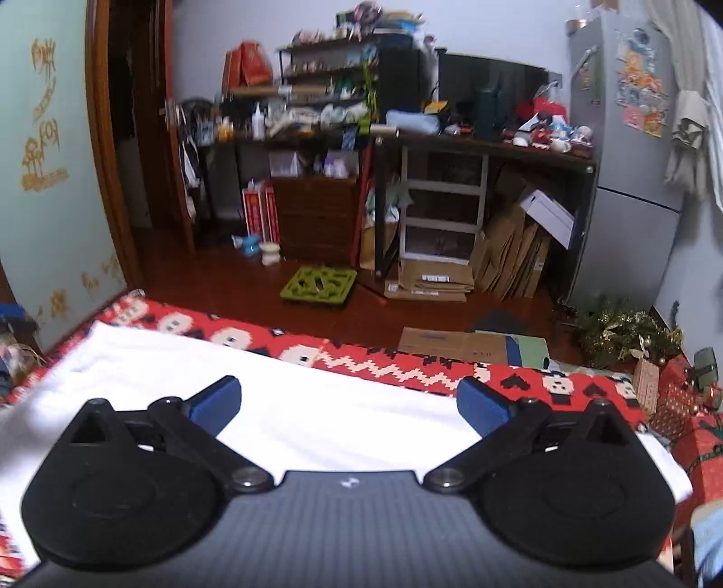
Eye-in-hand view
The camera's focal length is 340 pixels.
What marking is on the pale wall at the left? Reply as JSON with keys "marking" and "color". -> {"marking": "decorative drawings", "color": "golden brown"}
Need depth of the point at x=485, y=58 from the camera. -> Approx. 1.31 meters
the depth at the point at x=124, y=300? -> Approx. 0.61 meters
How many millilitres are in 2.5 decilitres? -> There are 250 millilitres in 2.5 decilitres.
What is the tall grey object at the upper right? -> It is a refrigerator with pictures stuck on its door.
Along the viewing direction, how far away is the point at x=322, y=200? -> Approx. 1.72 meters
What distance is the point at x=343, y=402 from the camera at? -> Approx. 0.38 meters
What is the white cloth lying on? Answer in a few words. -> A red patterned cloth
